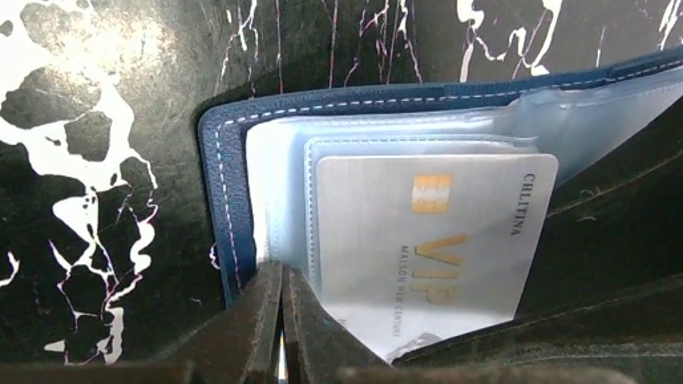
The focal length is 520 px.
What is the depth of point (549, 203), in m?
0.127
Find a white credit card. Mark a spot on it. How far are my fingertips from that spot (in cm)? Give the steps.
Where the fingertips would meet: pixel (278, 276), depth ≈ 14.9 cm
White credit card: pixel (423, 241), depth ≈ 13.5 cm
Forward = object depth − fingertip depth = 13.5 − 14.9 = -1.4 cm
Right of the fingertips ≈ 3.8 cm
Down from the fingertips ≈ -1.1 cm
Distance = √(forward² + right² + down²) = √((-1.4)² + 3.8² + (-1.1)²) = 4.2 cm
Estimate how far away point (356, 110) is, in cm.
12.5
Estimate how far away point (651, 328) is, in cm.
9.4
